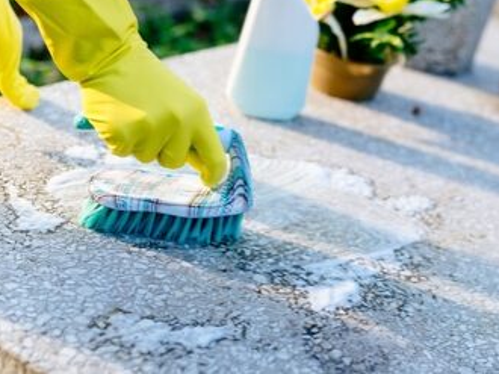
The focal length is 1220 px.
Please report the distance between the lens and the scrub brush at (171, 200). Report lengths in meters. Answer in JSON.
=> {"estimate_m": 1.03}
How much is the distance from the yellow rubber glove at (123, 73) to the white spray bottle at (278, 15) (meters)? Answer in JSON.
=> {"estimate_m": 0.37}
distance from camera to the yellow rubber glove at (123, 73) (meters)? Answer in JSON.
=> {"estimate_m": 0.97}
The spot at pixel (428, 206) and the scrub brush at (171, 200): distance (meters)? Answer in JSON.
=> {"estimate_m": 0.31}
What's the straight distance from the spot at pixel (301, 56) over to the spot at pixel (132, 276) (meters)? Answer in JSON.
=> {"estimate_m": 0.41}
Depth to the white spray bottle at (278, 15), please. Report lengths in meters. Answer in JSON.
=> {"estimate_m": 1.31}
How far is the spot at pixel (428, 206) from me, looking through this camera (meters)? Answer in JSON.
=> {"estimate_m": 1.23}
